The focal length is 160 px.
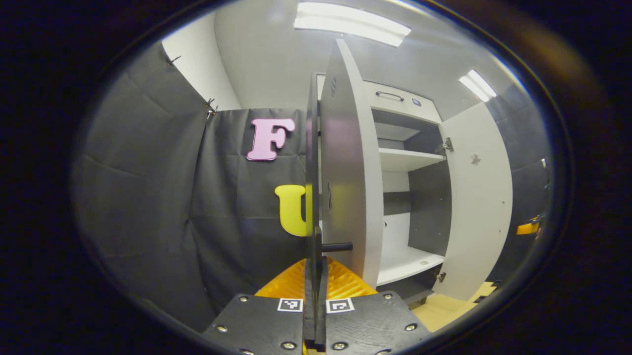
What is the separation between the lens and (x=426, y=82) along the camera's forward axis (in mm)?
727

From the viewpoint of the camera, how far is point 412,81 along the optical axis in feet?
2.42

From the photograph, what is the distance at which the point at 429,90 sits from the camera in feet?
2.34

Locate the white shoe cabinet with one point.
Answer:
(407, 158)
